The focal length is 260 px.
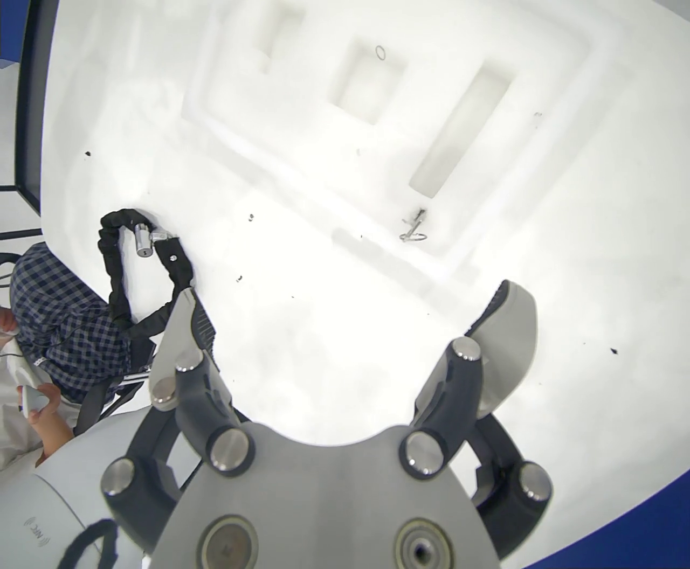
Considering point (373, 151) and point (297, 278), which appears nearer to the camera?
point (373, 151)

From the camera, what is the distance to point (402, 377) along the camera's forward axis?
289 millimetres

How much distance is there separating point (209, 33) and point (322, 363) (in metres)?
0.391

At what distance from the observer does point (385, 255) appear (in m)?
0.261

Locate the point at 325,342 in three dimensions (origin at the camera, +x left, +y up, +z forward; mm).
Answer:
(15, -81, 313)

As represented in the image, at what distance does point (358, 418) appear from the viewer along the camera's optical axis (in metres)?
0.326

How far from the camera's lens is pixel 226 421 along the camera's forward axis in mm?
67

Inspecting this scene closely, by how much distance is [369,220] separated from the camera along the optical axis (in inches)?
9.03

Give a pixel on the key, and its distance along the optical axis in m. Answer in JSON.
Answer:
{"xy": [412, 233], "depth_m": 0.219}

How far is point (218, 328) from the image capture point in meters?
0.372

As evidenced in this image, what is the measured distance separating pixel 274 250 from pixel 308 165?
0.110m

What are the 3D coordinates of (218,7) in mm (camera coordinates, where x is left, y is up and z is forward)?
(123, 278, 240)

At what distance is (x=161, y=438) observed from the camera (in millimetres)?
75

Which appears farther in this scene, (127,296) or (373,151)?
(127,296)

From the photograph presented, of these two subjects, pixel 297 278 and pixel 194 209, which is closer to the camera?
pixel 297 278

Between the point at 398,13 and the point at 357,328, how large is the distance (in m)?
0.287

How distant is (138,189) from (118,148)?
0.067m

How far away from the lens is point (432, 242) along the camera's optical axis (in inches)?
8.55
